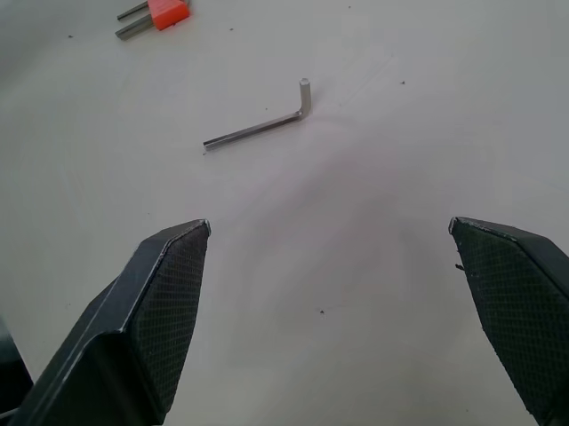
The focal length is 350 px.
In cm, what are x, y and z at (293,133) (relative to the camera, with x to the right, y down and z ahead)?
(0.8, -4.6, 20.6)

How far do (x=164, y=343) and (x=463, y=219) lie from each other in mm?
85

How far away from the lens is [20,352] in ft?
0.561

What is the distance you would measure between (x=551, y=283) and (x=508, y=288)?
0.48 inches

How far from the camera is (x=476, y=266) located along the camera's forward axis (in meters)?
0.090

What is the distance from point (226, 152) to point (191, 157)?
0.021m

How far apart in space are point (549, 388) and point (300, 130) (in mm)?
168

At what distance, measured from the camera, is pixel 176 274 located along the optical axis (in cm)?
7.6

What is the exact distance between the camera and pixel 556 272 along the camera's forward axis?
2.58 inches

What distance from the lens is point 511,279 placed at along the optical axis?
0.075m

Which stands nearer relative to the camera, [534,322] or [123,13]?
[534,322]

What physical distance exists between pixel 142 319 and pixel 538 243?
0.080 metres

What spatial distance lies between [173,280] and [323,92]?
0.177 meters

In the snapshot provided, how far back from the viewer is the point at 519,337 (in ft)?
0.235

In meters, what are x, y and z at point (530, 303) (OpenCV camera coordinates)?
(0.049, 0.018, 0.068)

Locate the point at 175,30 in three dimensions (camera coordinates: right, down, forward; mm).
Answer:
(-84, -147, 280)

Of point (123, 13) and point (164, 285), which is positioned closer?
point (164, 285)

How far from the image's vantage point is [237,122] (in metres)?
0.217

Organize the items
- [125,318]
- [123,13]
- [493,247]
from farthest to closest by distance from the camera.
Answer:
1. [123,13]
2. [493,247]
3. [125,318]

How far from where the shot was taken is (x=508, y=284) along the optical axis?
0.076 metres

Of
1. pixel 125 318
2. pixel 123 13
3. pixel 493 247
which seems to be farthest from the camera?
pixel 123 13

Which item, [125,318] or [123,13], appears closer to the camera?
[125,318]

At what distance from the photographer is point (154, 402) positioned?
65 mm
